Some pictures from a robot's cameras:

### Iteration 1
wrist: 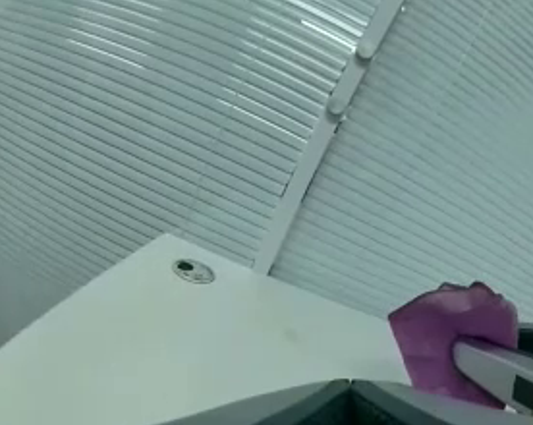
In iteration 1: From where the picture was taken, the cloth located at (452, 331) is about 7.0 inches away.

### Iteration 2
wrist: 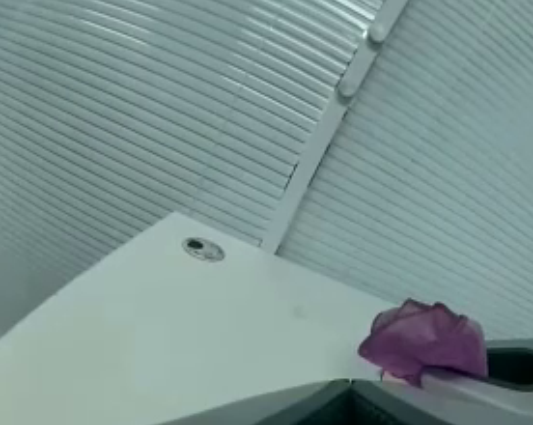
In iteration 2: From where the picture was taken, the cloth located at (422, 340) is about 6.9 inches away.
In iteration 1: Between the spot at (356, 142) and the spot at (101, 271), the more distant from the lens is the spot at (101, 271).
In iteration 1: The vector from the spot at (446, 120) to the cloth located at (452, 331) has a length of 17.5 inches.
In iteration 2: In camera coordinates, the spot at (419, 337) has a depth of 7.0 inches.
